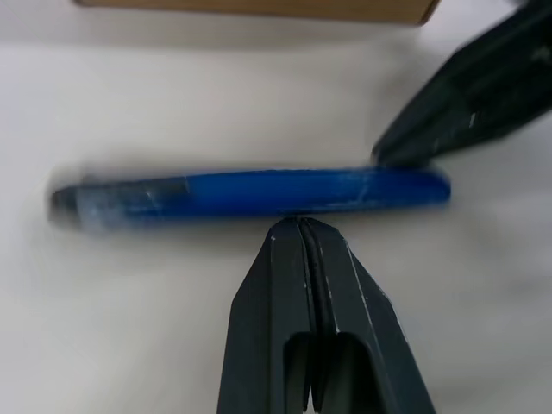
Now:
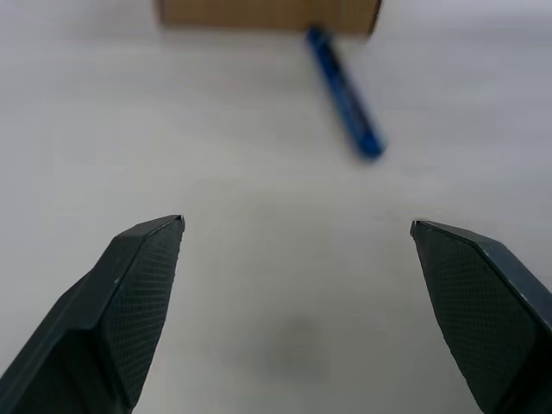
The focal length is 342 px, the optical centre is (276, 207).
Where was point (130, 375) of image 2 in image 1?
on the gripper
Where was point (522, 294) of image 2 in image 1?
on the gripper
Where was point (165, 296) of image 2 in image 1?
on the gripper
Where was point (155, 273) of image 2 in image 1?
on the gripper
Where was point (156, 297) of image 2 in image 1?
on the gripper
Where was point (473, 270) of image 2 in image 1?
on the gripper
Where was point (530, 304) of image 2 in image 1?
on the gripper
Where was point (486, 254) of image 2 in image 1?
on the gripper
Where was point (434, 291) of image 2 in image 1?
on the gripper
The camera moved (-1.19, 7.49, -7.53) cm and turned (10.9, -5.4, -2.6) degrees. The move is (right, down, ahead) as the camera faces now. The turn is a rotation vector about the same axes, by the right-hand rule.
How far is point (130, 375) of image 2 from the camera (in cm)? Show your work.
Match in image 1: it moves with the camera, so can't triangulate
Depth by eye ~ 6.6 cm
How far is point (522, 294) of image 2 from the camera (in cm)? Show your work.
Match in image 1: it moves with the camera, so can't triangulate
Depth by eye ~ 6.0 cm
